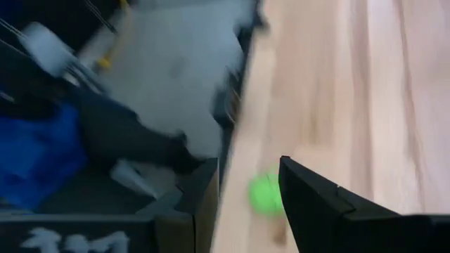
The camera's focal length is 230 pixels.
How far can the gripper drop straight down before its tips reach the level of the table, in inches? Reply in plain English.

The tool tip's height over the table is 8.2 inches.

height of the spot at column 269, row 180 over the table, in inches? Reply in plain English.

The spot at column 269, row 180 is 1.4 inches above the table.

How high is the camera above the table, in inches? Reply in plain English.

The camera is 12.3 inches above the table.

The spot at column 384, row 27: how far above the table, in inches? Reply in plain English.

Measured up from the table, the spot at column 384, row 27 is at 0.0 inches.

